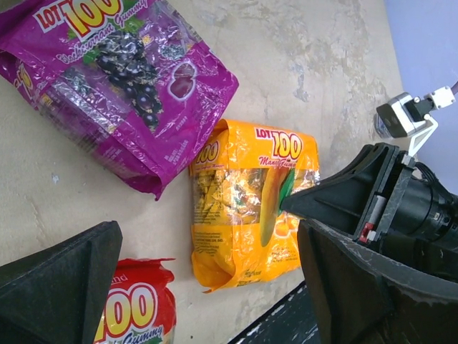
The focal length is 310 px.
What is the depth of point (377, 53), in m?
0.60
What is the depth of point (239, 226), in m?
0.28
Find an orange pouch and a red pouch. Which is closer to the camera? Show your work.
Orange pouch: at (253, 166), depth ≈ 29.3 cm
Red pouch: at (139, 312), depth ≈ 20.8 cm
Comparison: 20.8 < 29.3
Closer: red pouch
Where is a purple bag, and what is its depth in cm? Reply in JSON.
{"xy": [106, 61], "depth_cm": 23.5}
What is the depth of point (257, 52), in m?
0.40
